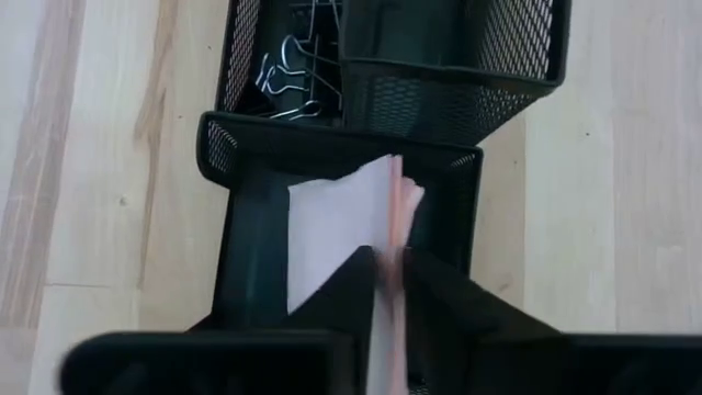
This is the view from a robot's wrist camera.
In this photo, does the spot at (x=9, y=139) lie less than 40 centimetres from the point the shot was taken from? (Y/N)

Y

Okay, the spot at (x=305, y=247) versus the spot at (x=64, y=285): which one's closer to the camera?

spot at (x=305, y=247)

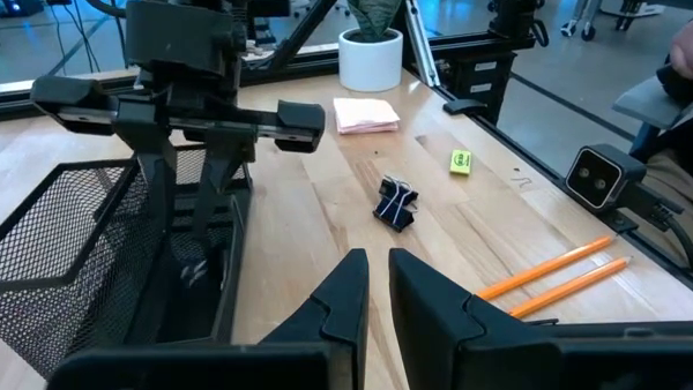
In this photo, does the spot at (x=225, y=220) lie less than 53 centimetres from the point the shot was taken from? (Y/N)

Y

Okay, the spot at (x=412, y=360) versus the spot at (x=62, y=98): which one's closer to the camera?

spot at (x=412, y=360)

